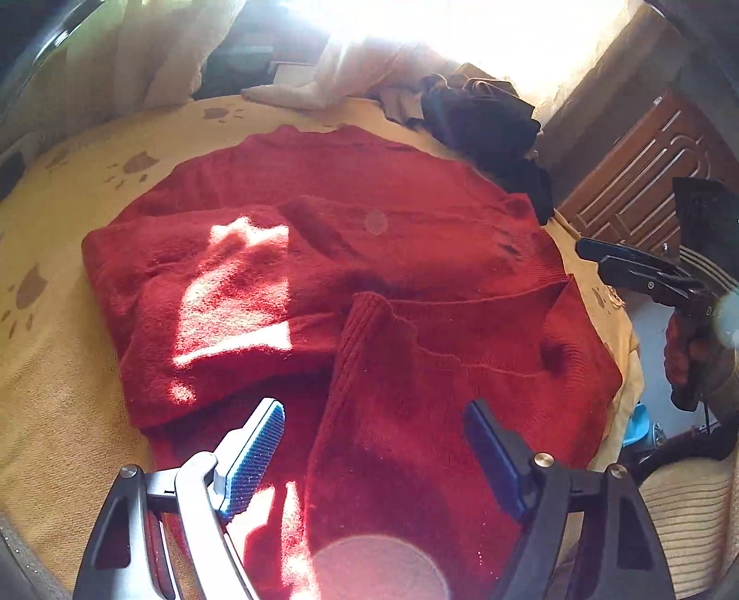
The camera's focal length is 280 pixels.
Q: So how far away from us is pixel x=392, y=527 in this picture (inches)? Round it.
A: The camera is 4 in from pixel x=392, y=527.
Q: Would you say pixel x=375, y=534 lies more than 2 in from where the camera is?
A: Yes.
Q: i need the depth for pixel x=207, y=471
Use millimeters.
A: It's 63 mm away.
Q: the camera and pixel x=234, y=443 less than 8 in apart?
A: Yes.
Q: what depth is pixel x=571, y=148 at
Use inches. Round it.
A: 25 in, roughly.
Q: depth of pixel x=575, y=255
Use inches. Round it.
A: Estimated at 17 in.
